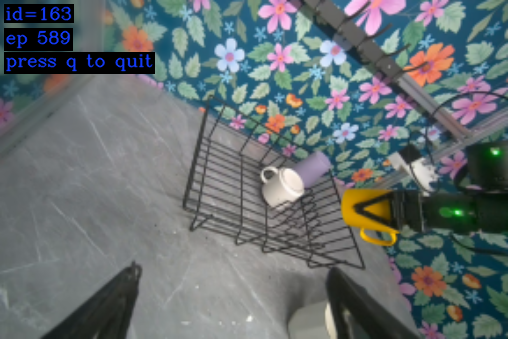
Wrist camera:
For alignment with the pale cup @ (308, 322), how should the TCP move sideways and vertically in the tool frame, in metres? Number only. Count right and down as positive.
(0.140, 0.303)
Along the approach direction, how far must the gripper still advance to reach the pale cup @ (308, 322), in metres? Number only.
0.132
